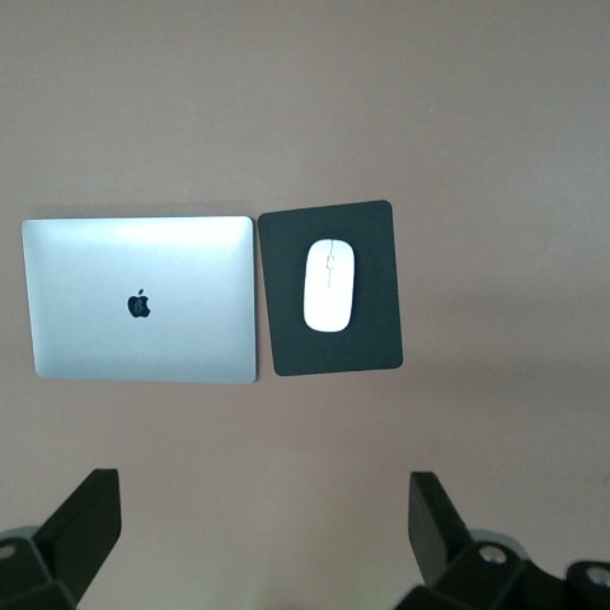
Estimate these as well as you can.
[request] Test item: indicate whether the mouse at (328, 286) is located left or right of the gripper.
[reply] Relative to the end effector, the mouse at (328, 286) falls on the right.
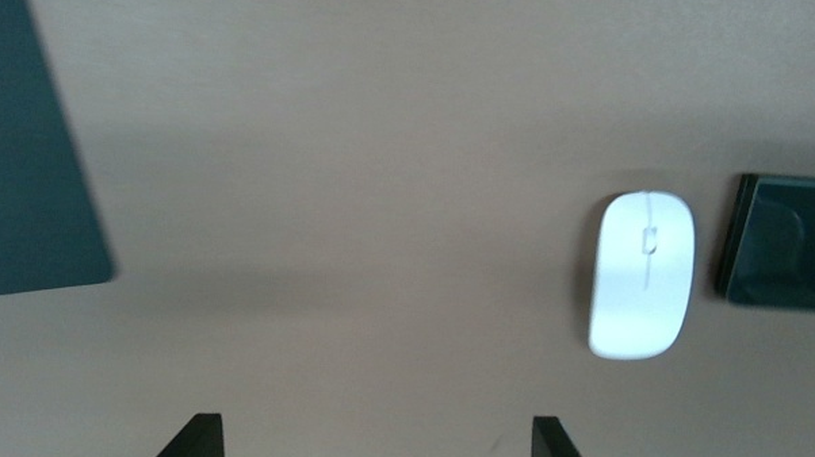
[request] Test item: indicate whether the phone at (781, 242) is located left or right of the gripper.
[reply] Relative to the end effector, the phone at (781, 242) falls on the right.
